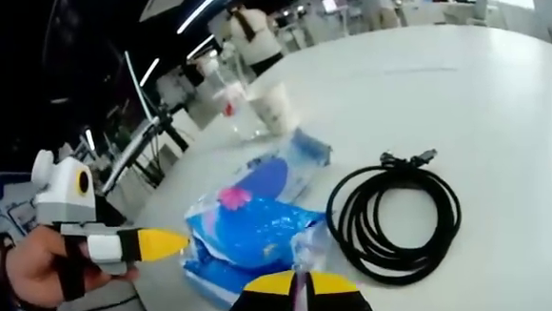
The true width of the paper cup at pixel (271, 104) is 5.5 cm.
